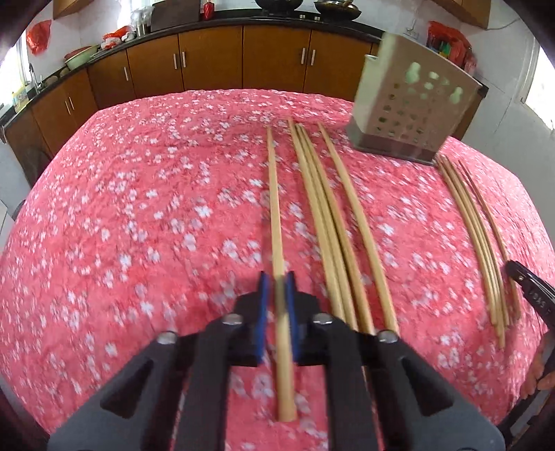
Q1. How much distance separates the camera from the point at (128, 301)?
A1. The point at (128, 301) sits about 0.105 m away.

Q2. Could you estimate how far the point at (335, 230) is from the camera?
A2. I'd estimate 0.147 m.

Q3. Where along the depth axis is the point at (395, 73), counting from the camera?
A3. Looks like 0.129 m.

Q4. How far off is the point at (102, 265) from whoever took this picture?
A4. Roughly 0.115 m.

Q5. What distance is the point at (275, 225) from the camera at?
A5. Depth: 0.143 m.

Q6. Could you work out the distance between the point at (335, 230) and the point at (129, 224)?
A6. My estimate is 0.155 m.

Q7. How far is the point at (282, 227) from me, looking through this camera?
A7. 0.145 m.

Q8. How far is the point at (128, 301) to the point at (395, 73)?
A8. Around 0.270 m.

